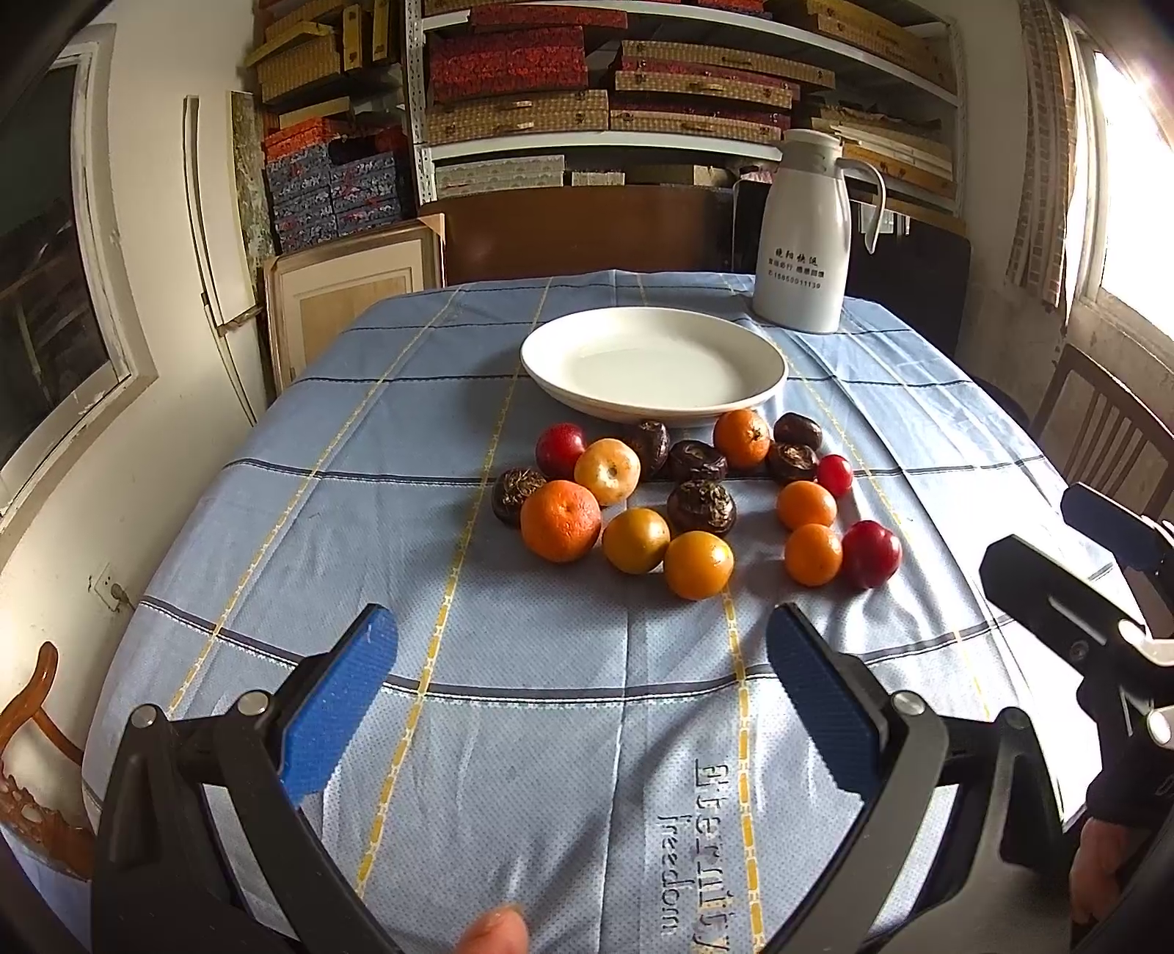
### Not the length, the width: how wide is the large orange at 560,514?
4.5cm

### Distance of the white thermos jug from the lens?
49.2cm

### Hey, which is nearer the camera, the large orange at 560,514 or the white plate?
the large orange

